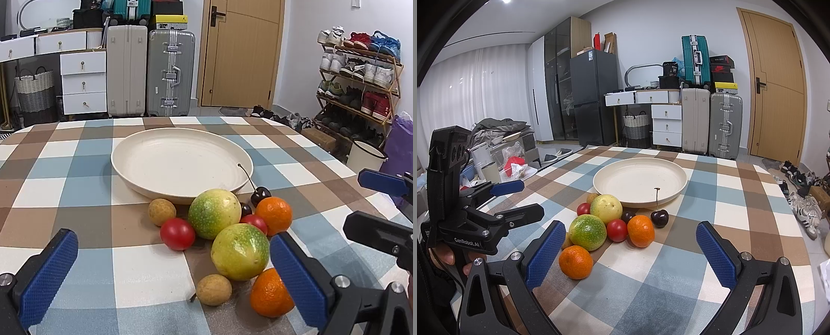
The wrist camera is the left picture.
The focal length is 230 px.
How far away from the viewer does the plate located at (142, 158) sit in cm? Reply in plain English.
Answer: 38.3cm, roughly.
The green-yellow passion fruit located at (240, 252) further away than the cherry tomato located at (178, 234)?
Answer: no
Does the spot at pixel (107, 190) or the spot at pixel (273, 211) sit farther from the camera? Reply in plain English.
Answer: The farther one is the spot at pixel (107, 190).
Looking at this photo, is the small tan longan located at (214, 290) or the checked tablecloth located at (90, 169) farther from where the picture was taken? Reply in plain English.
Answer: Probably the checked tablecloth.
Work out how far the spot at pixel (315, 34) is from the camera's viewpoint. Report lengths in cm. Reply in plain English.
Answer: Its depth is about 218.0cm.
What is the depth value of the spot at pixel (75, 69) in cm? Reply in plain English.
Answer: 156.0cm.
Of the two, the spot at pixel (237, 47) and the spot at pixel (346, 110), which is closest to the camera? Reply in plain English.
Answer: That would be the spot at pixel (346, 110).
